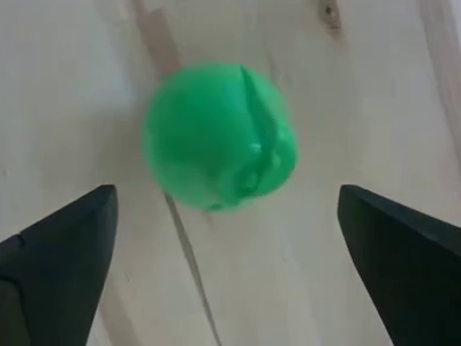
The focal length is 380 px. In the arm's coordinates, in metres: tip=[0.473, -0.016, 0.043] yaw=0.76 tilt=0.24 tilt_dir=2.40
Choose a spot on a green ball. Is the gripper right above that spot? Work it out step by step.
Green ball: at (219, 134)
Going straight down, the gripper lands at: (240, 202)
Gap right in the image ≈ -0.007 m
Gap up in the image ≈ 0.020 m
Image right, in the arm's axes = (cos(yaw), sin(yaw)) = (cos(0.76), sin(0.76)) = (0.725, 0.689)
Image up, in the arm's axes = (-sin(yaw), cos(yaw)) = (-0.689, 0.725)
Move = gap right · image right + gap up · image up = -0.007 · (0.725, 0.689) + 0.020 · (-0.689, 0.725) = (-0.019, 0.010) m
New position = tip + move = (0.473, -0.016) + (-0.019, 0.010) = (0.454, -0.006) m
Distance to move = √((-0.019)² + 0.010²) = 0.021 m
Lined up (within 0.02 m)? 0.021 ≥ 0.02, so no
